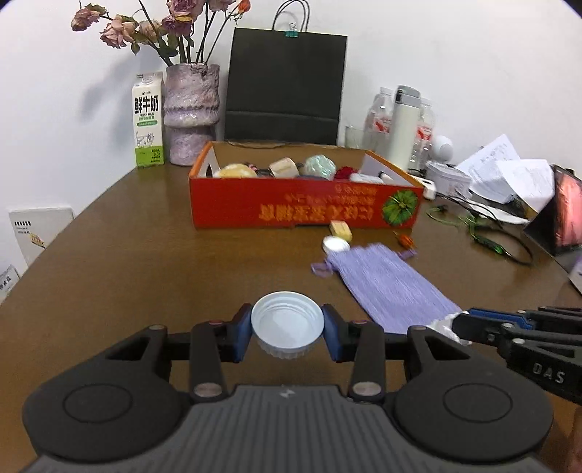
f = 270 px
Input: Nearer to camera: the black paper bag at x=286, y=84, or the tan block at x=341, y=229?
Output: The tan block.
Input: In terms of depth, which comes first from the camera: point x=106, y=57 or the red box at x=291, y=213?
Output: The red box at x=291, y=213.
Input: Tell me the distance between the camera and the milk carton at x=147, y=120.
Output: About 52.5 centimetres.
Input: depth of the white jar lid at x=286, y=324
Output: About 13.3 centimetres.
